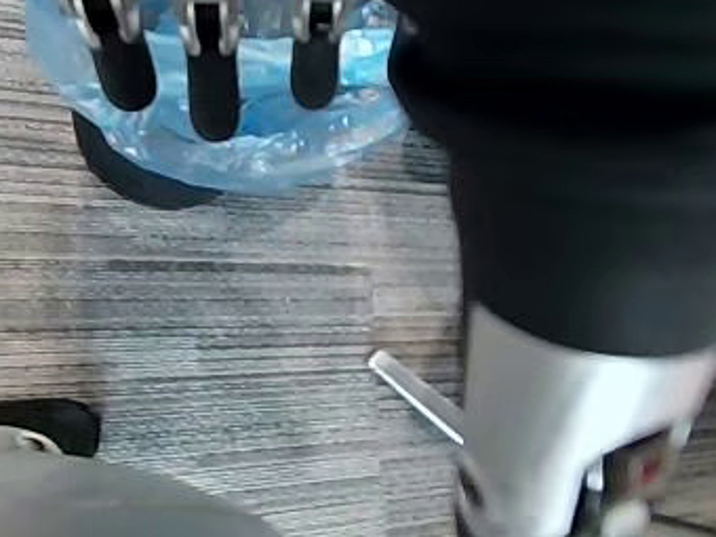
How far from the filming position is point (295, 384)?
62.1 centimetres

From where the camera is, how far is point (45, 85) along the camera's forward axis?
21.10 inches

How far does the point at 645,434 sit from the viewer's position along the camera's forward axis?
0.251ft

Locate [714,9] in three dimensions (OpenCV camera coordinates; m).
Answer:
(0.025, -0.018, 0.048)

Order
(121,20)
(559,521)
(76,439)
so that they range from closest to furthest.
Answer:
1. (559,521)
2. (121,20)
3. (76,439)

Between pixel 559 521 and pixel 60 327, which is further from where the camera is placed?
pixel 60 327

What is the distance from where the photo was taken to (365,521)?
0.639m

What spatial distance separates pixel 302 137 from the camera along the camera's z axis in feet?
1.052

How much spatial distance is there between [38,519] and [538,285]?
12.3 centimetres

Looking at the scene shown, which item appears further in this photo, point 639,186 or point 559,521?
point 559,521

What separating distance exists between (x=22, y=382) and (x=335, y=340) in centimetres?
29.3

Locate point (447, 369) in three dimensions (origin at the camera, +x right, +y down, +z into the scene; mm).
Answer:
(93, 107, 705)

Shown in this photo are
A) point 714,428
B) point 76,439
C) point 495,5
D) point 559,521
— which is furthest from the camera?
point 714,428

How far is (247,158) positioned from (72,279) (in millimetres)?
288

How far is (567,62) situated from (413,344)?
0.644 meters

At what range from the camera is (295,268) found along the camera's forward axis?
25.01 inches

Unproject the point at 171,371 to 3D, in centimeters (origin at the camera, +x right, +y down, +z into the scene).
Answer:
(-16.9, 9.3, 56.5)

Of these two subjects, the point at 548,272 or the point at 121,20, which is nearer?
the point at 548,272

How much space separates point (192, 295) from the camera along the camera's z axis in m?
0.581

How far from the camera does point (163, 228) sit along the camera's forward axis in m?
0.574

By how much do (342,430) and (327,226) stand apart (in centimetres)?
20.4

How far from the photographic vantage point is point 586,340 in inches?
2.64

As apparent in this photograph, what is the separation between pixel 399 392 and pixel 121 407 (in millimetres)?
280
